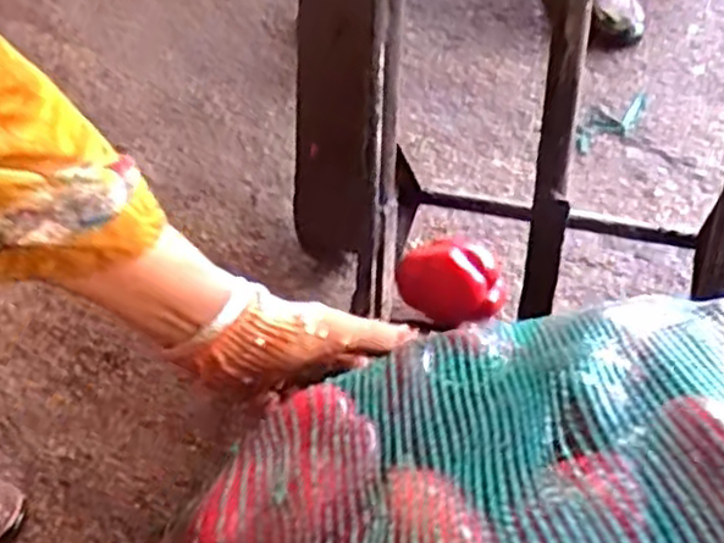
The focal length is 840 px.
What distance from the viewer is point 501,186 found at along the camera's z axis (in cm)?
110.7

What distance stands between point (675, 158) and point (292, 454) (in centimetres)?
86.3

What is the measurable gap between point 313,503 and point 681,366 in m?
0.20

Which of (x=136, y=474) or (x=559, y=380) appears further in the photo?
(x=136, y=474)

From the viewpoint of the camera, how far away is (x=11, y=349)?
39.24 inches

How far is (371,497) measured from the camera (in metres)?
0.42

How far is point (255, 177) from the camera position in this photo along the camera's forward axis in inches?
46.33

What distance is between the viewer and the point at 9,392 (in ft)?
3.13

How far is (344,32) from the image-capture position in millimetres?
755

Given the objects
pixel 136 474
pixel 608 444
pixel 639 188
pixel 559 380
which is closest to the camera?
pixel 608 444

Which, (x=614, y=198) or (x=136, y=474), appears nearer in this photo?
(x=136, y=474)

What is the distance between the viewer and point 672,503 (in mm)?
343

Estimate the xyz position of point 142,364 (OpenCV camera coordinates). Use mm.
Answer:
(-237, 102, 951)

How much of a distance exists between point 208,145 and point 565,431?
0.94 meters

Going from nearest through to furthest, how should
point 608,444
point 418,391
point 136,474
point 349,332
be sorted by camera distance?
point 608,444, point 418,391, point 349,332, point 136,474

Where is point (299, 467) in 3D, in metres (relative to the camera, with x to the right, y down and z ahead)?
(-0.032, 0.105, 0.456)

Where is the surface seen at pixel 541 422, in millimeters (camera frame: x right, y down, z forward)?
(90, 75, 411)

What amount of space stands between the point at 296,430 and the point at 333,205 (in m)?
0.40

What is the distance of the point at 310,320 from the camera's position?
53.1cm

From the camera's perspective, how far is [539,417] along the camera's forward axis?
16.39 inches

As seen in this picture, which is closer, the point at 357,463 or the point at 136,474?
the point at 357,463

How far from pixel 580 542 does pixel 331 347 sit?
9.16 inches

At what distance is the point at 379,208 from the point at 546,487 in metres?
0.46
